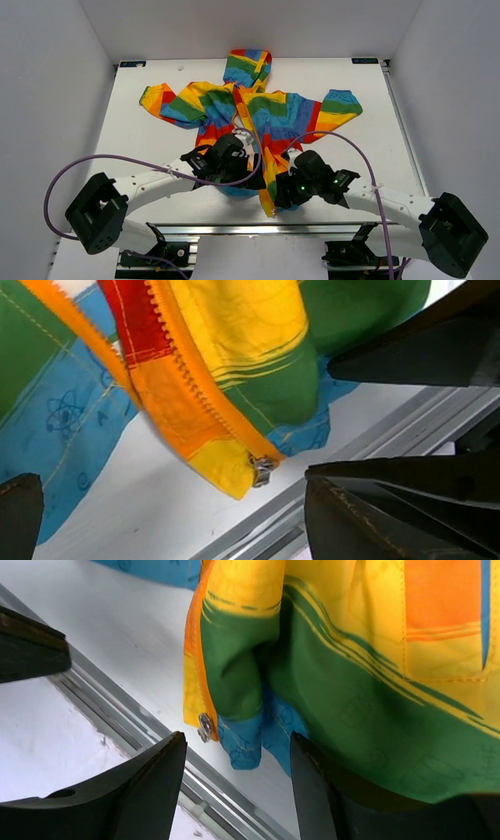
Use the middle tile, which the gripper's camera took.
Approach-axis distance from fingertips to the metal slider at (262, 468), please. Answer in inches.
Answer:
About 2.5in along the axis.
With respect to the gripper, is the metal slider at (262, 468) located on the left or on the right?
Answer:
Right, judging by the image.
